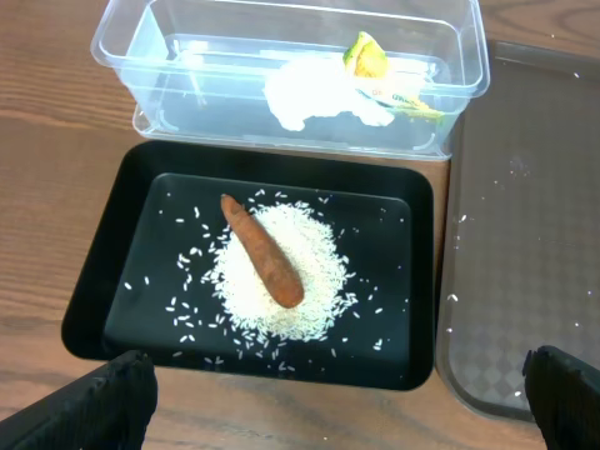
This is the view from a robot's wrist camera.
To grab the black tray @ <175, 179>, do I steer left or right? Answer in a sentence. Measured against the claw, the black tray @ <175, 179> lies left.
How far forward until the jaws are level with the black tray @ <175, 179>, in centimetres? Answer in a sentence. Moving straight along its axis, the tool tip reaches the level of the black tray @ <175, 179> after 29.4 centimeters.
